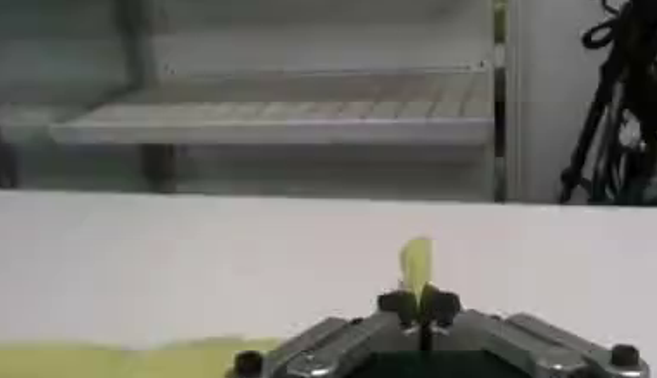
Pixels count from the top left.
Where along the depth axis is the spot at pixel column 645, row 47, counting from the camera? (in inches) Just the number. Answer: 32.8
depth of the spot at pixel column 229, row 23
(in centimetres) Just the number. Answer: 142.0
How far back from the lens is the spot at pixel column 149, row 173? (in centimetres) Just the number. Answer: 156.9
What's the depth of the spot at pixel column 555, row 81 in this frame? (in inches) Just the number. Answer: 50.0
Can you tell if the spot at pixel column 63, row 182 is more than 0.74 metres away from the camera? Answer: Yes
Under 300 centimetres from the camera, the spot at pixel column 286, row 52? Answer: Yes
